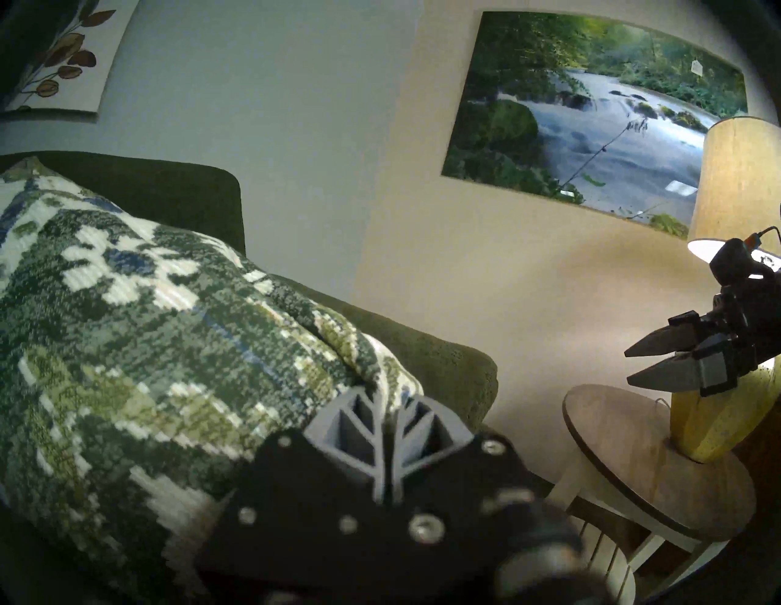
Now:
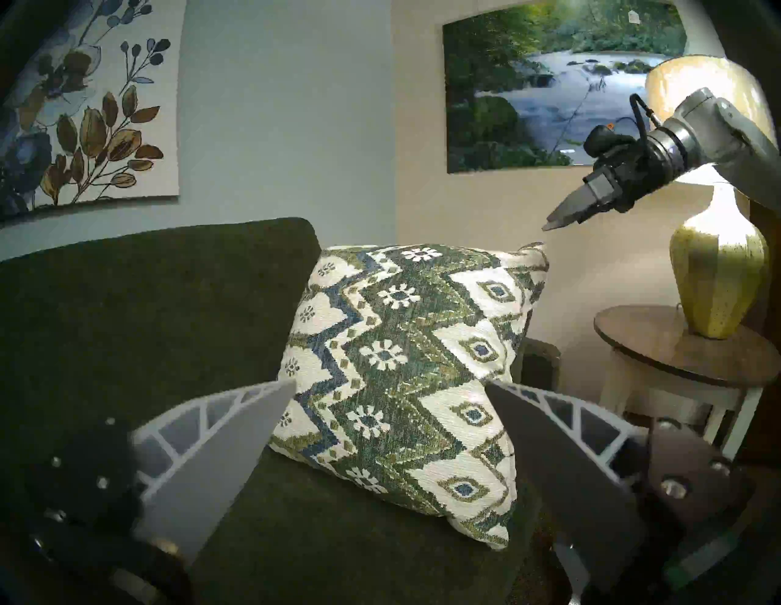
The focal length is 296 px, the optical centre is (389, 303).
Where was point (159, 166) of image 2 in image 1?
[87, 75]
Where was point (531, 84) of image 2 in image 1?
[563, 101]
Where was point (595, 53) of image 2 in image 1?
[644, 90]
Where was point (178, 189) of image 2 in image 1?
[98, 105]
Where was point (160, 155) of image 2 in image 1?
[92, 63]
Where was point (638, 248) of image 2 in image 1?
[629, 320]
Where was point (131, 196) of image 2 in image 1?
[48, 107]
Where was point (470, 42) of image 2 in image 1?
[508, 37]
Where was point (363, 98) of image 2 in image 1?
[368, 61]
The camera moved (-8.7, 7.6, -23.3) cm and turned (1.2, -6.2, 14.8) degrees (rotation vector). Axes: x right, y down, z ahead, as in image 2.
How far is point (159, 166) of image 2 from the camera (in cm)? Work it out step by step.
Match in image 1: (87, 75)
Lens distortion: too large to triangulate
Depth: about 75.9 cm
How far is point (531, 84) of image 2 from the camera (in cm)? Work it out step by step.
Match in image 1: (563, 101)
Lens distortion: too large to triangulate
Depth: about 120.3 cm
